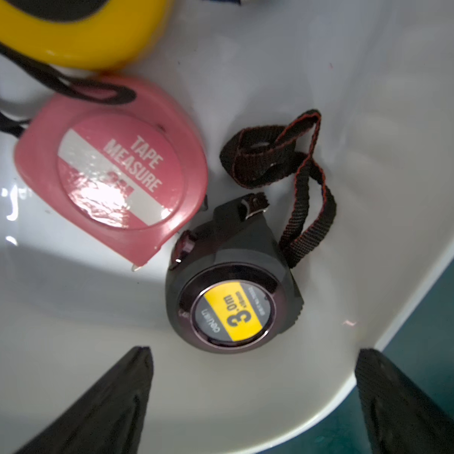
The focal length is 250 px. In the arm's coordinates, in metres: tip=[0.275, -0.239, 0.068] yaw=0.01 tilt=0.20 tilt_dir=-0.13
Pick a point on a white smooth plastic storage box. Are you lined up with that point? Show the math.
White smooth plastic storage box: pixel (441, 86)
Going straight down, the gripper lands at: (246, 321)
Error right in the image ≈ 0.068 m
Error up in the image ≈ 0.086 m
Image right, in the arm's axes = (cos(yaw), sin(yaw)) = (cos(0.01), sin(0.01)) = (1.000, 0.010)
Image up, in the arm's axes = (-sin(yaw), cos(yaw)) = (-0.010, 1.000)
Move = error right × image right + error up × image up = 0.068 × (1.000, 0.010) + 0.086 × (-0.010, 1.000) = (0.067, 0.087) m
Goal = tip + move = (0.275, -0.239) + (0.067, 0.087) = (0.342, -0.152) m
Distance to move = √(0.067² + 0.087²) = 0.110 m
Lined up (within 0.02 m)? 0.110 ≥ 0.02, so no
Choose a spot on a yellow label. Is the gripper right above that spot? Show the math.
Yellow label: pixel (227, 298)
Going straight down, the gripper lands at: (246, 321)
Error right in the image ≈ -0.008 m
Error up in the image ≈ 0.013 m
Image right, in the arm's axes = (cos(yaw), sin(yaw)) = (cos(0.01), sin(0.01)) = (1.000, 0.010)
Image up, in the arm's axes = (-sin(yaw), cos(yaw)) = (-0.010, 1.000)
Move = error right × image right + error up × image up = -0.008 × (1.000, 0.010) + 0.013 × (-0.010, 1.000) = (-0.008, 0.013) m
Goal = tip + move = (0.275, -0.239) + (-0.008, 0.013) = (0.267, -0.226) m
Distance to move = √((-0.008)² + 0.013²) = 0.015 m
Lined up (within 0.02 m)? 0.015 < 0.02, so yes
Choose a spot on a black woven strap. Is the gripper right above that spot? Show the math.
Black woven strap: pixel (260, 155)
Going straight down, the gripper lands at: (246, 321)
Error right in the image ≈ 0.011 m
Error up in the image ≈ 0.062 m
Image right, in the arm's axes = (cos(yaw), sin(yaw)) = (cos(0.01), sin(0.01)) = (1.000, 0.010)
Image up, in the arm's axes = (-sin(yaw), cos(yaw)) = (-0.010, 1.000)
Move = error right × image right + error up × image up = 0.011 × (1.000, 0.010) + 0.062 × (-0.010, 1.000) = (0.010, 0.062) m
Goal = tip + move = (0.275, -0.239) + (0.010, 0.062) = (0.285, -0.177) m
Distance to move = √(0.010² + 0.062²) = 0.063 m
Lined up (within 0.02 m)? 0.063 ≥ 0.02, so no
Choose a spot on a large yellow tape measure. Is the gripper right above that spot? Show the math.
Large yellow tape measure: pixel (93, 35)
Going straight down, the gripper lands at: (246, 321)
Error right in the image ≈ -0.038 m
Error up in the image ≈ 0.098 m
Image right, in the arm's axes = (cos(yaw), sin(yaw)) = (cos(0.01), sin(0.01)) = (1.000, 0.010)
Image up, in the arm's axes = (-sin(yaw), cos(yaw)) = (-0.010, 1.000)
Move = error right × image right + error up × image up = -0.038 × (1.000, 0.010) + 0.098 × (-0.010, 1.000) = (-0.039, 0.098) m
Goal = tip + move = (0.275, -0.239) + (-0.039, 0.098) = (0.236, -0.141) m
Distance to move = √((-0.039)² + 0.098²) = 0.105 m
Lined up (within 0.02 m)? 0.105 ≥ 0.02, so no
